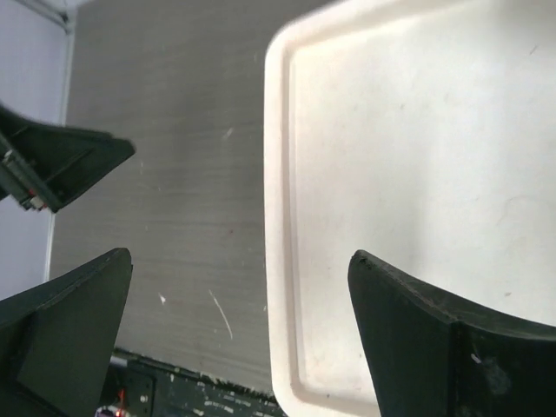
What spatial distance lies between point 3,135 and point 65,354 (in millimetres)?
228

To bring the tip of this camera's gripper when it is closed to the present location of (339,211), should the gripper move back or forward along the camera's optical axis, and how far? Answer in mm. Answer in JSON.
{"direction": "forward", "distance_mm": 103}

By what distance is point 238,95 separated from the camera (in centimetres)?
58.6

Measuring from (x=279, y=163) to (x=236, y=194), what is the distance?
308 millimetres

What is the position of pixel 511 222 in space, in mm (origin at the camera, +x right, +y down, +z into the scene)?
(123, 8, 209)

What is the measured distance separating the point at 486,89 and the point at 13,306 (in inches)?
9.62

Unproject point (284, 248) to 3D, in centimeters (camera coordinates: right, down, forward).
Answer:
(0.4, 2.8, 25.8)

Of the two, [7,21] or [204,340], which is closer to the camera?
[204,340]

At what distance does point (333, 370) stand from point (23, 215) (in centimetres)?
81.3

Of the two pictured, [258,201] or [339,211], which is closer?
[339,211]

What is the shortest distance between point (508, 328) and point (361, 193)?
17.4cm

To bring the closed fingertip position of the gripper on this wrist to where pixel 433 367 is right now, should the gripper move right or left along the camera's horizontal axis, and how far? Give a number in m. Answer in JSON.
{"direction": "right", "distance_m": 0.052}

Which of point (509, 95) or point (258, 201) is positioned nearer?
point (509, 95)

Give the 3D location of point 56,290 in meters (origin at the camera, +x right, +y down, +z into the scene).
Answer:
(-0.058, 0.022, 0.093)

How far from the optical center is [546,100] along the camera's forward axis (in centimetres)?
20.9

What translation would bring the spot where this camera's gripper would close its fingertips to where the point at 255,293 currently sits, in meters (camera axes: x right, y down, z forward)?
(-0.016, 0.102, 0.389)

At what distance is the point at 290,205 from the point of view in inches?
10.48

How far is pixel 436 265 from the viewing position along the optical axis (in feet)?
0.73

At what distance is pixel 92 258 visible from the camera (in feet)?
2.27

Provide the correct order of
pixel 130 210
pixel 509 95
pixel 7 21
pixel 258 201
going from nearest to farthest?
pixel 509 95 → pixel 258 201 → pixel 130 210 → pixel 7 21

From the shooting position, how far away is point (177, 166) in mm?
624

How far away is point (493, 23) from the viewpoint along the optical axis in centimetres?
22.4

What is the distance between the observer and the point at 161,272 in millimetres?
615

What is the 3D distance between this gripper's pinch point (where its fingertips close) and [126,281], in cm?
4.4

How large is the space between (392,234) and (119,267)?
0.16 metres

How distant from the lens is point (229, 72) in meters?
0.60

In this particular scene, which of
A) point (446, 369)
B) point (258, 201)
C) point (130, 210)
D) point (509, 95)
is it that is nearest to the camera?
point (446, 369)
